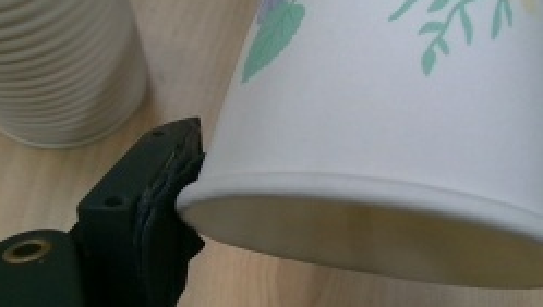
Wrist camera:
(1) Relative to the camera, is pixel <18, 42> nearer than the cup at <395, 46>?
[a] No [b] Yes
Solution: [a] No
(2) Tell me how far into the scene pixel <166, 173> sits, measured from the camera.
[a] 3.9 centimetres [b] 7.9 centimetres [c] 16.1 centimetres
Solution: [b] 7.9 centimetres
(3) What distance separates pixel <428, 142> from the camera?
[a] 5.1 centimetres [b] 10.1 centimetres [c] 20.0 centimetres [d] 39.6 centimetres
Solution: [a] 5.1 centimetres
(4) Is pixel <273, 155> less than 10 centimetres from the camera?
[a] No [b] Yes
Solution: [b] Yes
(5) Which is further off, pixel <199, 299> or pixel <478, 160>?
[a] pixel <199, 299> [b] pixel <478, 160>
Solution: [a] pixel <199, 299>
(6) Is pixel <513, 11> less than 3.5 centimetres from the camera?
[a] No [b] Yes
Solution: [a] No
